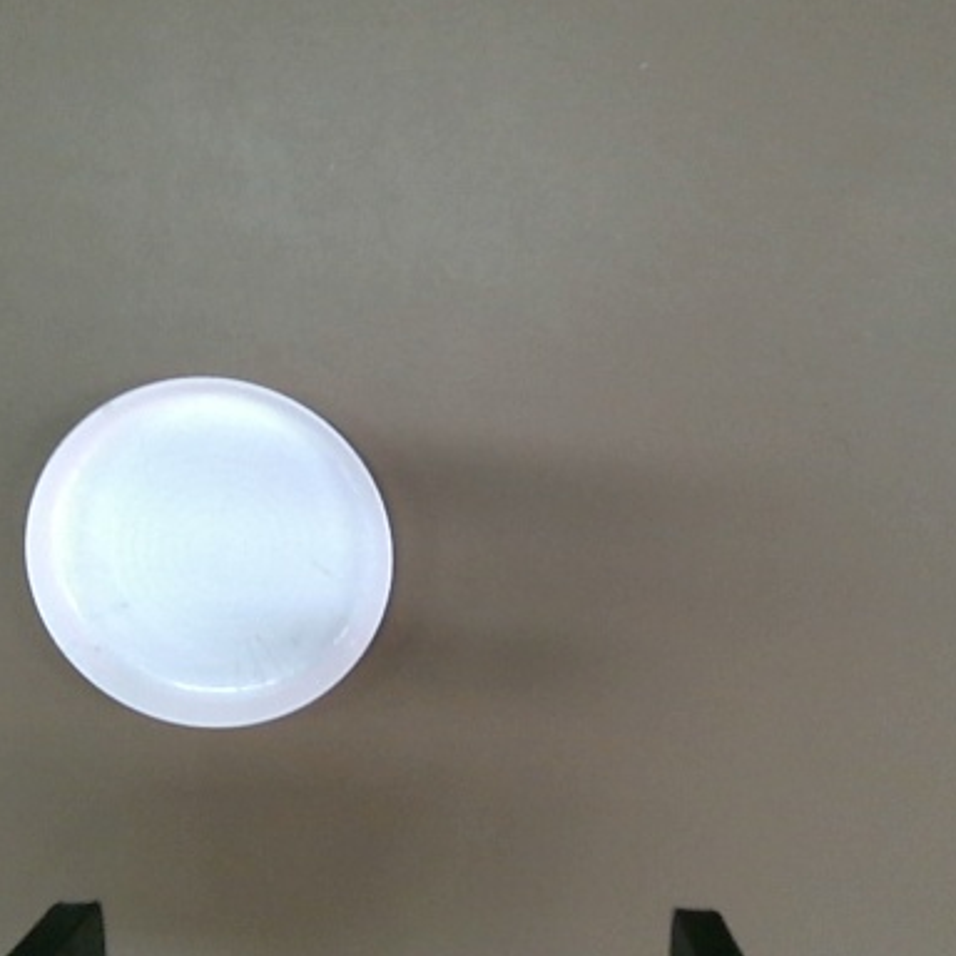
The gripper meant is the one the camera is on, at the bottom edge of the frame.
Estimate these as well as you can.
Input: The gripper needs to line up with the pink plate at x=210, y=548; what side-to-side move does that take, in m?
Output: About 0.118 meters to the left, I think.
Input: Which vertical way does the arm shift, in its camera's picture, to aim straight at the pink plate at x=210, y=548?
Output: Move up in the image.
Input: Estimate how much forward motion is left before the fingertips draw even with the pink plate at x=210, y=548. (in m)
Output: Estimated 0.355 meters.
